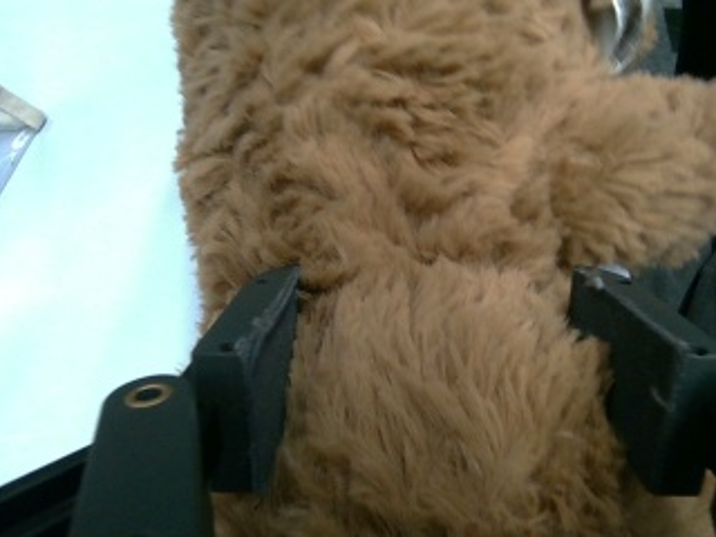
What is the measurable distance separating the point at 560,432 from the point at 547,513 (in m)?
0.013

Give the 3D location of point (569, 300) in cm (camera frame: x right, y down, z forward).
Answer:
(4.0, 0.6, 9.0)

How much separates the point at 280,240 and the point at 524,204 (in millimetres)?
49

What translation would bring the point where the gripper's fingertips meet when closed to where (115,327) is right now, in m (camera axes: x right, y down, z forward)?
(-0.120, 0.018, 0.098)

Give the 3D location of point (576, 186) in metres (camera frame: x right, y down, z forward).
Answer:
(0.044, -0.016, 0.094)

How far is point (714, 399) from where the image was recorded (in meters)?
0.064

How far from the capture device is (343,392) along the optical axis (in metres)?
0.085

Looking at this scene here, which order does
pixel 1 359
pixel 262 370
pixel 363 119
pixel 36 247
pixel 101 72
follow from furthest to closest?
pixel 101 72 → pixel 36 247 → pixel 1 359 → pixel 363 119 → pixel 262 370

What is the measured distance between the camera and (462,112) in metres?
0.098

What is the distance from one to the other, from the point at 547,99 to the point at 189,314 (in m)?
0.166

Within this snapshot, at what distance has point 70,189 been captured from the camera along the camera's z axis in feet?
0.802

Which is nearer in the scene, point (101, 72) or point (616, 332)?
point (616, 332)

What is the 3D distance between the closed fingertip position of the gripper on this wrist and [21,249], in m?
0.210

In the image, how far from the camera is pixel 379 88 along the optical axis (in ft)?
0.320

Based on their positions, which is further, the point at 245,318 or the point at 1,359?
the point at 1,359

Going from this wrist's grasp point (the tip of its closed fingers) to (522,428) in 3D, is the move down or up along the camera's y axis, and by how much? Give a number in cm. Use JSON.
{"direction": "down", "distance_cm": 2.0}

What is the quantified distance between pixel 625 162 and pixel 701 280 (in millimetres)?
269

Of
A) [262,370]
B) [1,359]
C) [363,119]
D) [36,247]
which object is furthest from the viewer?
[36,247]

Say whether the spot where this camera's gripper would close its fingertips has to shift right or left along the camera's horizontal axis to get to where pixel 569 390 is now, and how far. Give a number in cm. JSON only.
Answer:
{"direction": "right", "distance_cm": 1.8}

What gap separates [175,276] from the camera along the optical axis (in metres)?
0.218

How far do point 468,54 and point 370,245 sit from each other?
0.149 feet

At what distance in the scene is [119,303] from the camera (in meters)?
0.215

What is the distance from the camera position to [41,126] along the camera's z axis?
264 millimetres

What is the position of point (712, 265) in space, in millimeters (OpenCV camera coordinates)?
(237, -2, 306)

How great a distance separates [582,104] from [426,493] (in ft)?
0.277

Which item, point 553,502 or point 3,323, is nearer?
point 553,502

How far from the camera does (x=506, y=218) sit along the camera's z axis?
0.092m
